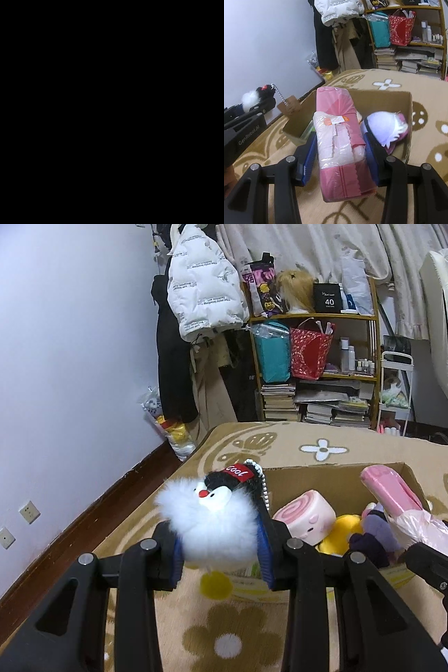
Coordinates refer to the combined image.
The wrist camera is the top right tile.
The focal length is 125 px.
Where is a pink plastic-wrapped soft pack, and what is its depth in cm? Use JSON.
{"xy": [339, 141], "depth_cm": 10.4}
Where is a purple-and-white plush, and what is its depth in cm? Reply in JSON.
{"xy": [383, 129], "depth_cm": 17.0}
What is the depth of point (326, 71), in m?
1.248
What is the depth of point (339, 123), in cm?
12.0
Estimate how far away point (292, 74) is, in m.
1.182
